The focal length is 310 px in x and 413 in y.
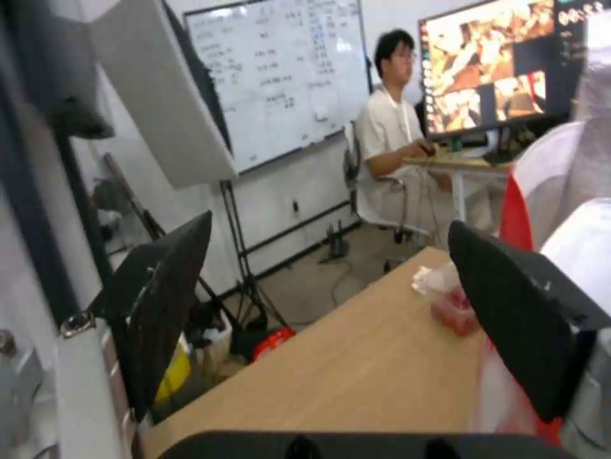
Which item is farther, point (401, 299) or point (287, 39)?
point (287, 39)

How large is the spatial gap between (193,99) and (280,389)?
109.9 centimetres

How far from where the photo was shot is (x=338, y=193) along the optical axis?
3.322 m

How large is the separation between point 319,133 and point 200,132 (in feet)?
5.456

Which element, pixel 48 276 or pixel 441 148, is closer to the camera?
pixel 48 276

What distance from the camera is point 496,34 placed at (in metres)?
1.163

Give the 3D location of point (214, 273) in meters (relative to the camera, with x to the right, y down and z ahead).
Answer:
(-0.818, 0.292, 2.791)

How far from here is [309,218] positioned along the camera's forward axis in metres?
3.176

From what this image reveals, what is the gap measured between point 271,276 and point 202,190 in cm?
87.8

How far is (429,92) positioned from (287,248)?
6.582 ft

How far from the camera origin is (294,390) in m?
0.523

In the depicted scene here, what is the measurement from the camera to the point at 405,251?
8.512 ft

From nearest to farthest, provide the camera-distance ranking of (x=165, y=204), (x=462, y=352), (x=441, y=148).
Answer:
(x=462, y=352) < (x=441, y=148) < (x=165, y=204)

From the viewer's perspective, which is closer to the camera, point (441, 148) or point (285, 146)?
point (441, 148)

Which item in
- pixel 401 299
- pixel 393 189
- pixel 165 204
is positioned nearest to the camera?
pixel 401 299

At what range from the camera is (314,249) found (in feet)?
10.570

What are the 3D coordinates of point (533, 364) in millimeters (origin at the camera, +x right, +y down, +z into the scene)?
(65, 29, 87)

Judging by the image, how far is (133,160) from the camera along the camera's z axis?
2.381 m

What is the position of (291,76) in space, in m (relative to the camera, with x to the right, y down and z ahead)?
(-0.122, -1.023, 2.748)

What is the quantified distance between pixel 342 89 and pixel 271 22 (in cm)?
81.6

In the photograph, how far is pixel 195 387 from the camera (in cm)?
88.5

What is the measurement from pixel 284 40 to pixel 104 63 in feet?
5.471

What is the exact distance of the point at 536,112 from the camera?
3.756 feet
